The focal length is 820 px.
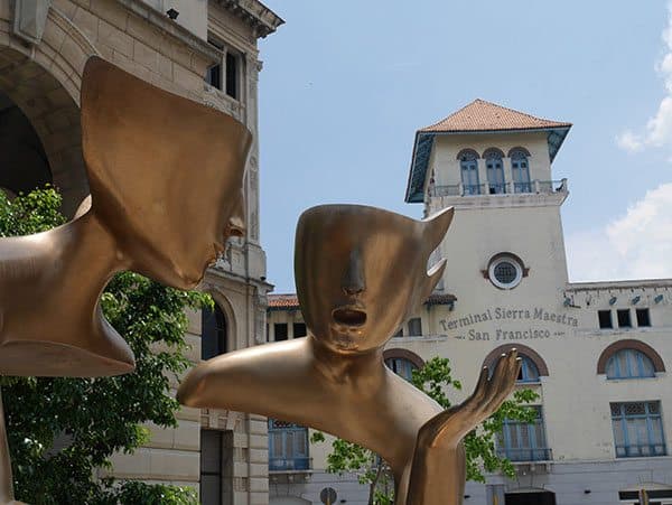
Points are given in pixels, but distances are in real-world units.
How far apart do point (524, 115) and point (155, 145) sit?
31687mm

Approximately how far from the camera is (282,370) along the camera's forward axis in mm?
3424

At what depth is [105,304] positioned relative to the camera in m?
7.01

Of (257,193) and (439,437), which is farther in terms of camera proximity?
(257,193)

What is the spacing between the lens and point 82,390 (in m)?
6.71

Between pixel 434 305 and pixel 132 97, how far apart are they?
27.6m

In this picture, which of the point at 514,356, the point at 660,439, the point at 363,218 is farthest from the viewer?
the point at 660,439

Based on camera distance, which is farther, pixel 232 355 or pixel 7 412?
pixel 7 412

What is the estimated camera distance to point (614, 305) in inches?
1144

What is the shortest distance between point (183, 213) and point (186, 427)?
9.54 metres

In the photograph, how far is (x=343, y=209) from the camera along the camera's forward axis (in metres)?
3.07

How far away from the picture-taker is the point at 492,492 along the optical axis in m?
28.3

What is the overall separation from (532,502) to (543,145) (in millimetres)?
13253

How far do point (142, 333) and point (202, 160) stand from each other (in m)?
5.37

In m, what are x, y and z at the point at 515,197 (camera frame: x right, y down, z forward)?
(6.73, -2.05, 30.64)

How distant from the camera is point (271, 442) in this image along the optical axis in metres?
29.0

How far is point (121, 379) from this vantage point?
7215mm

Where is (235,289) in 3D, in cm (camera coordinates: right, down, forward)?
(-214, 79, 1744)

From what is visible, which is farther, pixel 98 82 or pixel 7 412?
pixel 7 412

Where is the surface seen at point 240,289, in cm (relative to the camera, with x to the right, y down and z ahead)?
(-206, 79, 1759)

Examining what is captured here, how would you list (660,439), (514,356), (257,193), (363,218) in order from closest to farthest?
(514,356), (363,218), (257,193), (660,439)

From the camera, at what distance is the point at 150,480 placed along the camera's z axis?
10633 mm

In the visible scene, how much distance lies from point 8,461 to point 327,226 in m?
1.36
